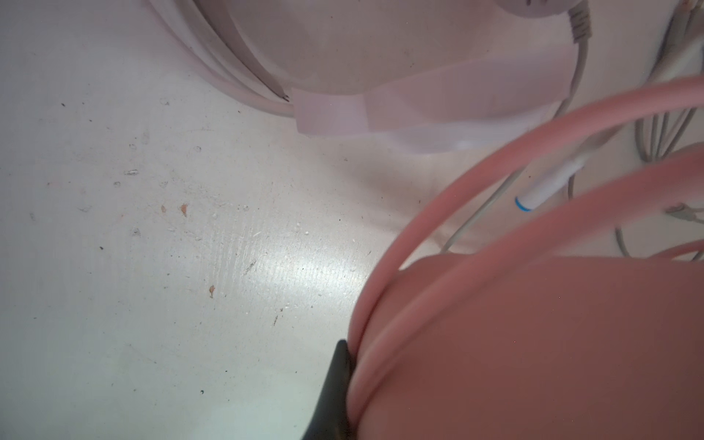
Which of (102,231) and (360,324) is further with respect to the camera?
(102,231)

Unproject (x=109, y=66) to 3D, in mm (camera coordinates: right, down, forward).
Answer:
(-137, -78, 138)

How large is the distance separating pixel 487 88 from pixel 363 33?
0.350 feet

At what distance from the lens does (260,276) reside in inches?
7.79

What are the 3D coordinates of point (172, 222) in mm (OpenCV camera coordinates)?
(-126, 4, 171)

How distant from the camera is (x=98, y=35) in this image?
13.3 centimetres

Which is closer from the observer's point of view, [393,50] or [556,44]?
[393,50]

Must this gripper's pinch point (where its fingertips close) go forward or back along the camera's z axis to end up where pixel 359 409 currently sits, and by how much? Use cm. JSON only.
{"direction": "back", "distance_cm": 3.2}

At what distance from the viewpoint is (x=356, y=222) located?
0.657ft

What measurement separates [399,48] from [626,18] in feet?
0.624

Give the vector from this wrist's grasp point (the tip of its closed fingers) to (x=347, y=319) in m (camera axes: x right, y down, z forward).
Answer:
(-0.005, 0.040, 0.137)

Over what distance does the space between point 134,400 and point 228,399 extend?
7.4 centimetres

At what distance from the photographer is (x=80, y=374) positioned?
193 mm

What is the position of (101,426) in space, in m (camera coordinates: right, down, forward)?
(-0.218, 0.170, 0.212)

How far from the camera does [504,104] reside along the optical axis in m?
0.089

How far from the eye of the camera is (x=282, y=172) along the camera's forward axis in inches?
6.91

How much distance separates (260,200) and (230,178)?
24 millimetres

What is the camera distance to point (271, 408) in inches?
9.73

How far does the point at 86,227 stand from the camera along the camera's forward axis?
16.1 cm

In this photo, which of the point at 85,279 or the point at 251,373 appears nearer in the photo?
the point at 85,279

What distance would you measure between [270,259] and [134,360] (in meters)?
0.135

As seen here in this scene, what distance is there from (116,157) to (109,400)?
7.66 inches

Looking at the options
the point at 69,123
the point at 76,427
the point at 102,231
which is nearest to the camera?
the point at 69,123

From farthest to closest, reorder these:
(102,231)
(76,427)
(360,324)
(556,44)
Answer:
(76,427) → (556,44) → (102,231) → (360,324)

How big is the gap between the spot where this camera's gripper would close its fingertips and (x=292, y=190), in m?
0.119

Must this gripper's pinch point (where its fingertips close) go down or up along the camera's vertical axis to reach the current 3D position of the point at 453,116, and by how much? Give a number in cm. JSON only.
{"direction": "up", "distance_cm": 8.6}

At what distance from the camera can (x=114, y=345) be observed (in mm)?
191
